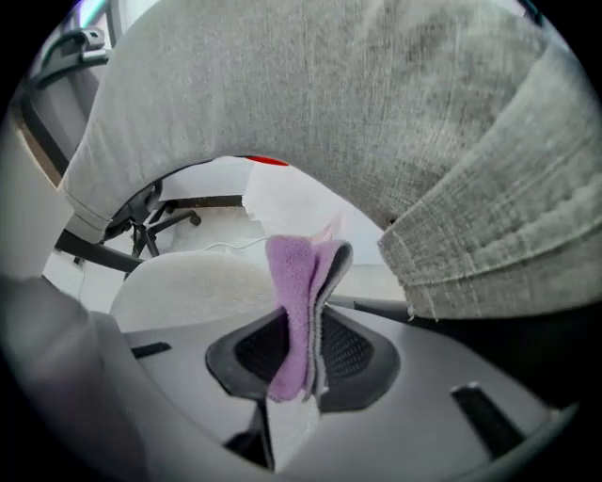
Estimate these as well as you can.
please estimate depth for the cloth at pixel (299, 301)
[A] 9.5 centimetres
[B] 3.0 centimetres
[C] 6.5 centimetres
[D] 4.4 centimetres
[A] 9.5 centimetres
please estimate depth for the surface at (292, 307)
[A] 20.0 centimetres
[B] 9.5 centimetres
[B] 9.5 centimetres
please estimate depth for the surface at (243, 185)
[A] 73.6 centimetres
[B] 38.6 centimetres
[C] 10.7 centimetres
[D] 20.3 centimetres
[A] 73.6 centimetres
please estimate depth for the surface at (282, 344)
[A] 8.9 centimetres
[B] 4.6 centimetres
[A] 8.9 centimetres
please estimate depth for the surface at (387, 296)
[A] 257.6 centimetres
[B] 54.8 centimetres
[C] 118.8 centimetres
[B] 54.8 centimetres
please estimate depth for the surface at (353, 347)
[A] 6.5 centimetres
[B] 2.9 centimetres
[C] 1.9 centimetres
[D] 4.4 centimetres
[A] 6.5 centimetres
For this image, determine the depth of the surface at (305, 193).
[A] 34.0 centimetres
[B] 59.6 centimetres
[A] 34.0 centimetres
Give me the range from the camera to the surface at (175, 198).
[A] 237.0 centimetres
[B] 80.6 centimetres
[C] 406.6 centimetres
[D] 138.2 centimetres
[B] 80.6 centimetres
